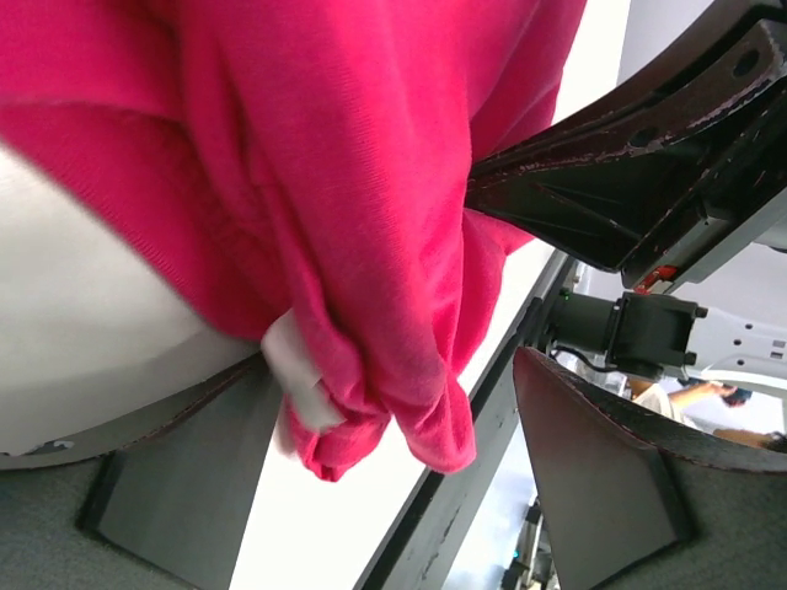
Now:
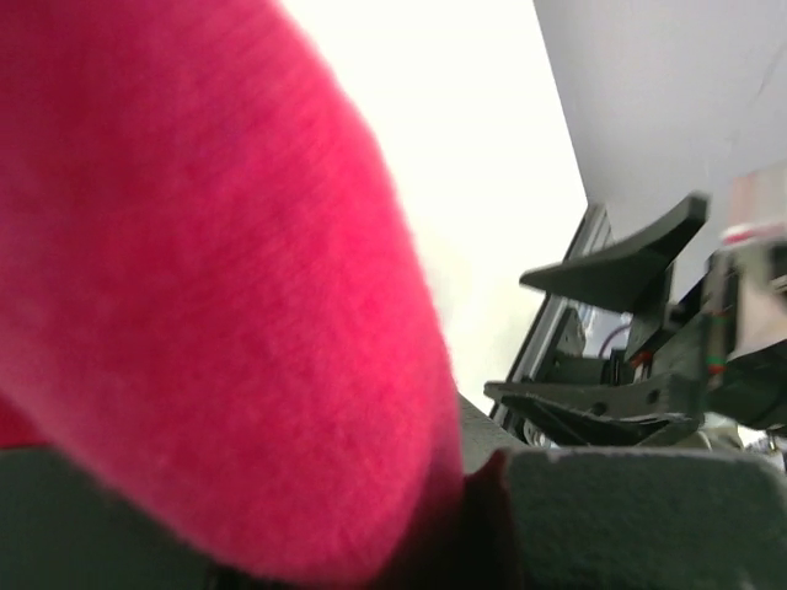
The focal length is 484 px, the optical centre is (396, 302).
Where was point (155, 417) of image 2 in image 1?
out of view
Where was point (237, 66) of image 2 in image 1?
out of view
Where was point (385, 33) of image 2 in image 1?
out of view
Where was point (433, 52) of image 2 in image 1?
out of view
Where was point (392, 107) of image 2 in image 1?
out of view
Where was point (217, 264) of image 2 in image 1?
out of view
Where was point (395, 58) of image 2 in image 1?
out of view
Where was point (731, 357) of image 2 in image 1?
out of view
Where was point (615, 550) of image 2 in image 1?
on the gripper
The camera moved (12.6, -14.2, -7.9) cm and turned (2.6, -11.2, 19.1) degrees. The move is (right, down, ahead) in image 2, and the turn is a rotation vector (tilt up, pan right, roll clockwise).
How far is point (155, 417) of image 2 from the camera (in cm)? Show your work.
Same point in image 1: out of view, so can't triangulate
Depth by eye ~ 5.9 cm
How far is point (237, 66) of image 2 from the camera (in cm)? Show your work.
Same point in image 1: out of view, so can't triangulate
Depth by eye ~ 6.0 cm
